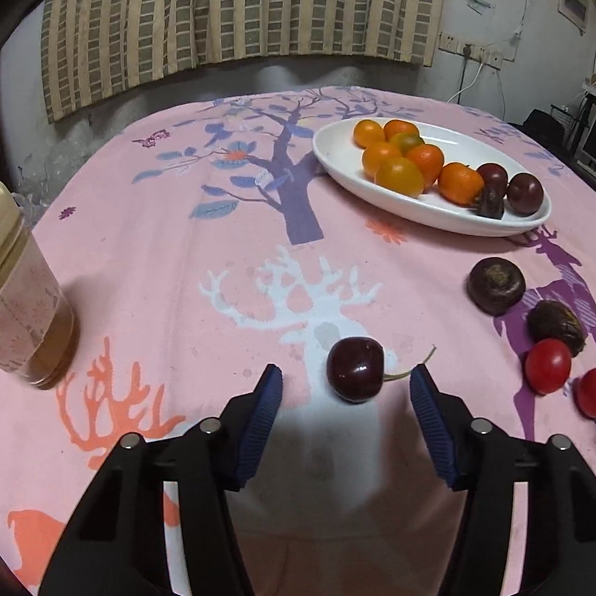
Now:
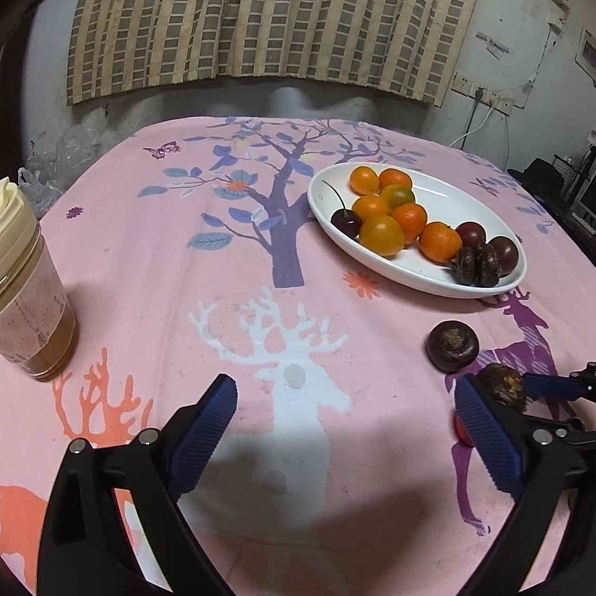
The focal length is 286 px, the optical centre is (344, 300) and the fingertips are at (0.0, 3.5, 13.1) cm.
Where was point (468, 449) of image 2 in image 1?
[530, 397]
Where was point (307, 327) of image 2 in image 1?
[334, 279]
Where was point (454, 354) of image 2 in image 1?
[501, 291]
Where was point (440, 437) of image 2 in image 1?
[498, 386]
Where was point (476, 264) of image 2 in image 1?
[500, 201]
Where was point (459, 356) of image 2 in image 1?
[506, 293]
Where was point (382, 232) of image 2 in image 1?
[400, 173]
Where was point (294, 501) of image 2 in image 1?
[345, 484]
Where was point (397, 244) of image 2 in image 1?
[416, 186]
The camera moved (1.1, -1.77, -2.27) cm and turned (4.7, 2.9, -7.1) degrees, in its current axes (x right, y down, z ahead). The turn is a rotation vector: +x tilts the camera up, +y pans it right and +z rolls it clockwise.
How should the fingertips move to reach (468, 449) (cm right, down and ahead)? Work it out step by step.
Match in image 1: (530, 397)
Lens distortion: too large to triangulate
Depth by eye ≈ 15.4 cm
Right of the camera ≈ 8.0 cm
Down from the camera ≈ 9.6 cm
From the fingertips = (right, down, depth) − fingertips = (8.0, 9.6, 15.4) − (0.0, 3.5, 13.1) = (8.0, 6.1, 2.3) cm
If I closed now, would that point be between the fingertips? no
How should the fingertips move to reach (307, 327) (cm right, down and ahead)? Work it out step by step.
Match in image 1: (334, 279)
Lens distortion: small
With the camera's turn undone = (334, 279) rotated by (-4.7, -2.9, 7.1) degrees = (321, 300)
Parallax in y = 300 − 327 = -27 px
Pixels from centre = 300 − 300 = 0 px
Depth = (focal length × move down − pixels from centre × move ahead) ÷ parallax = (286 × (-1.77) − 0 × (-2.27)) ÷ (-27) = (-506.22 − 0) ÷ (-27) = -506.22 ÷ (-27) = 18.7 cm
Right of the camera = (x − centre x) × depth ÷ focal length = (307 − 344) × 18.7 ÷ 286 = -2.4 cm
Down from the camera = (y − centre y) × depth ÷ focal length = (327 − 300) × 18.7 ÷ 286 = 1.8 cm
From the fingertips = (right, down, depth) − fingertips = (-2.4, 1.8, 18.7) − (0.0, 3.5, 13.1) = (-2.4, -1.7, 5.6) cm
If I closed now, would that point be between the fingertips? no
